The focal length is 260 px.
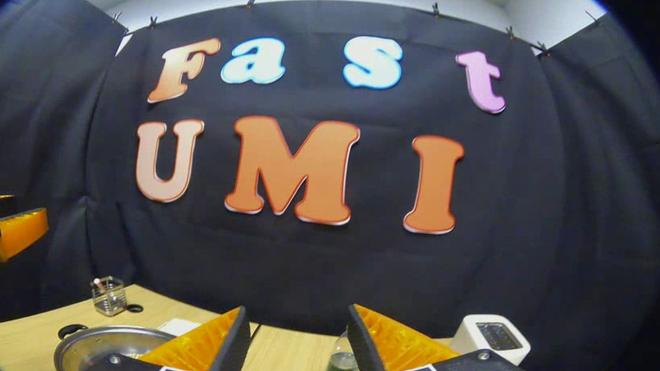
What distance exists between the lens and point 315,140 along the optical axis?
0.70 metres

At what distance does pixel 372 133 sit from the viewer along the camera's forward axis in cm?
70.1

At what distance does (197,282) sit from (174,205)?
280 mm

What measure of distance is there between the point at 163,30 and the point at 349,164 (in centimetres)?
102.7

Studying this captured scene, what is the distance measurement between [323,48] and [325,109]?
262mm

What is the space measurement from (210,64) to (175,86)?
15.6cm

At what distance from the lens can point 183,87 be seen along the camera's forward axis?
2.530ft

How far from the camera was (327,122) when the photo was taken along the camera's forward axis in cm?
71.0

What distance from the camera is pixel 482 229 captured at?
2.150 feet

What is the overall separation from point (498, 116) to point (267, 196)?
2.512 feet

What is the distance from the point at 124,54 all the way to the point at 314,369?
55.26 inches

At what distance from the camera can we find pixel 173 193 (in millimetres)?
720

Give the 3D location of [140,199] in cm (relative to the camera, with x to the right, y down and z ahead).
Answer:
(-62.9, 3.4, 72.0)

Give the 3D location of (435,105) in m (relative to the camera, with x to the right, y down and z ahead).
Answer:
(0.314, -0.270, 0.707)

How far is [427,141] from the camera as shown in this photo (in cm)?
69.2

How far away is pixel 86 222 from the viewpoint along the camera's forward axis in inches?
26.88

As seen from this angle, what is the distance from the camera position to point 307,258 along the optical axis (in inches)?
26.23

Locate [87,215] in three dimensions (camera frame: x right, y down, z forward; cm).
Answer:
(-93.0, 9.7, 69.5)
